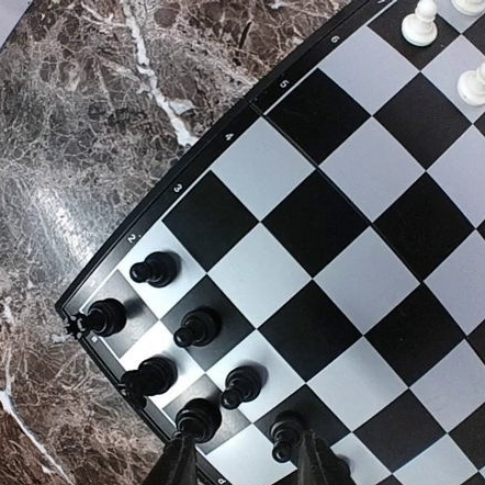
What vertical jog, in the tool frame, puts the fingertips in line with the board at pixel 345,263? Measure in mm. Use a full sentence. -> In tool coordinates, the vertical delta from the gripper's pointing axis to the board at pixel 345,263 is 24 mm up.
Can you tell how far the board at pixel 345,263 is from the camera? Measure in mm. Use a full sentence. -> The depth at the board at pixel 345,263 is 147 mm.
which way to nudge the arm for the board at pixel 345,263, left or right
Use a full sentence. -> With the gripper as reference, the board at pixel 345,263 sits to the right.
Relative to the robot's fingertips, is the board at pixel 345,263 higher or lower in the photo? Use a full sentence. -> The board at pixel 345,263 is higher in the photo.
